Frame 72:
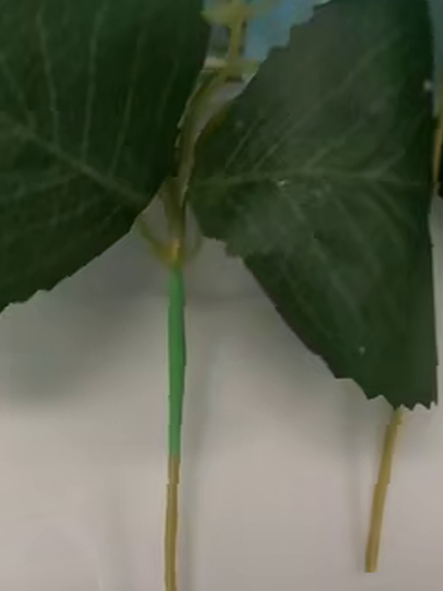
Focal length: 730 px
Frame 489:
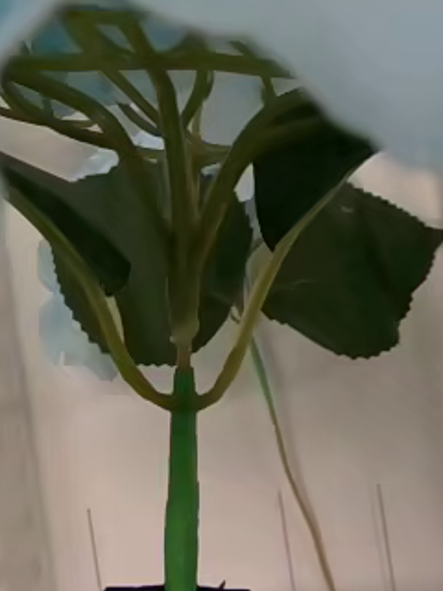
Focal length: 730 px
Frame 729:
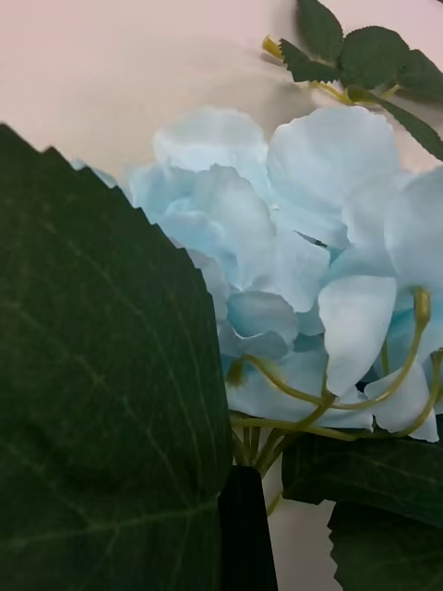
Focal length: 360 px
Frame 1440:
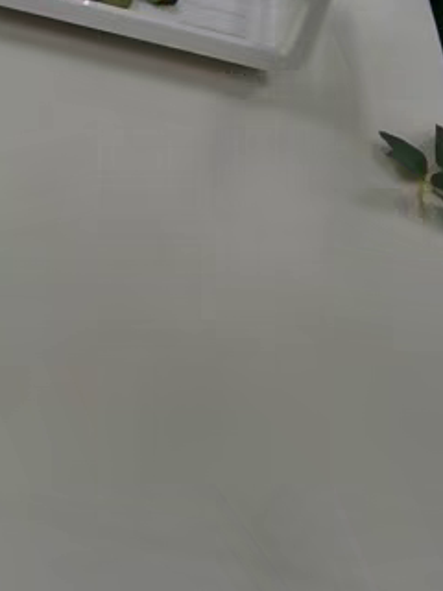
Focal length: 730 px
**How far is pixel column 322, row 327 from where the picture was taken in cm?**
50.2

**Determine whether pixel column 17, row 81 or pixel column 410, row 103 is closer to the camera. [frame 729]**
pixel column 17, row 81

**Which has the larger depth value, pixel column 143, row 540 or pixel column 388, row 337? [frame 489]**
pixel column 143, row 540

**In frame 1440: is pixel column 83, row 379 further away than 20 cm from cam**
Yes

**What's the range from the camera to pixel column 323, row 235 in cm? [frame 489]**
34.2

